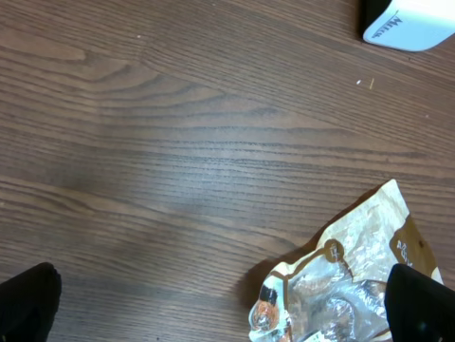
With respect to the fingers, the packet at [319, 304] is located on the right.
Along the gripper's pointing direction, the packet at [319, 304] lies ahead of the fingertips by 138 mm.
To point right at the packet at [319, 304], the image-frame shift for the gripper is down.
